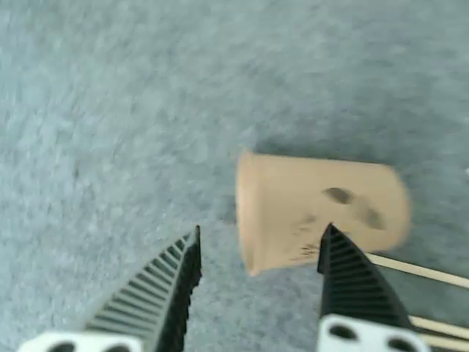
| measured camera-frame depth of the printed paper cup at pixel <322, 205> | 151 millimetres |
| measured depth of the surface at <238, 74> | 197 millimetres |
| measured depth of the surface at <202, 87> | 196 millimetres |
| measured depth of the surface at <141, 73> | 194 millimetres |
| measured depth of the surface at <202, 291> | 206 millimetres |
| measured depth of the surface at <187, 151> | 199 millimetres |
